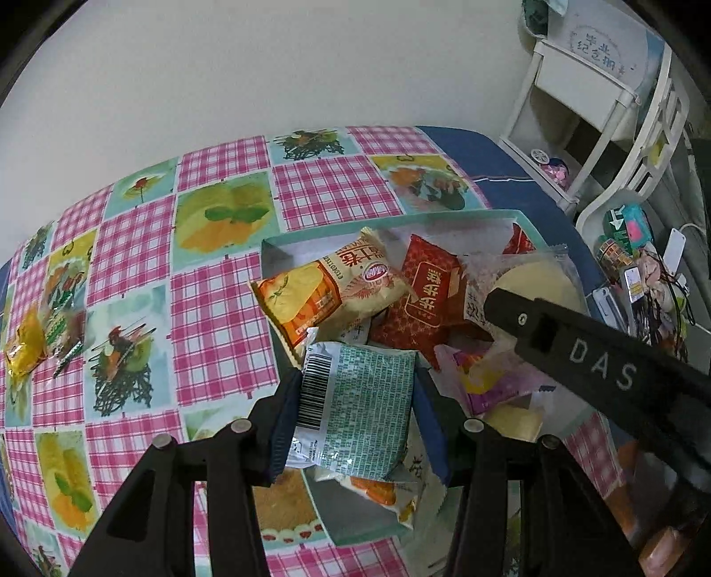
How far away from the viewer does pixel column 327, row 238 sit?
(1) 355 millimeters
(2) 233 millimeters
2

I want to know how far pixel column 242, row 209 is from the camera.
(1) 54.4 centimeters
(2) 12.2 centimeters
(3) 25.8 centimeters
3

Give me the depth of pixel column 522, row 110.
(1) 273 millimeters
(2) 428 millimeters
2

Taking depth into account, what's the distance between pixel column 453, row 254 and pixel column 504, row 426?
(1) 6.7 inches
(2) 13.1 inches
1

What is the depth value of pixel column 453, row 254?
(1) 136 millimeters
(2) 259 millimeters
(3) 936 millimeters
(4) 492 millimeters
2

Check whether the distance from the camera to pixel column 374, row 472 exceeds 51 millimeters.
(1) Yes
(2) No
1

